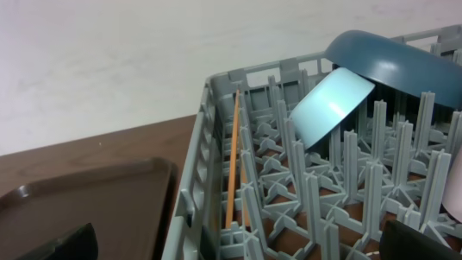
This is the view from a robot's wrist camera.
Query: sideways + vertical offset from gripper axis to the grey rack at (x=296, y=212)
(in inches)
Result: The gripper should go 2.4 in right and 4.9 in down.
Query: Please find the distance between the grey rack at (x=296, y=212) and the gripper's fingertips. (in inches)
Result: I'd put it at 8.8 in.
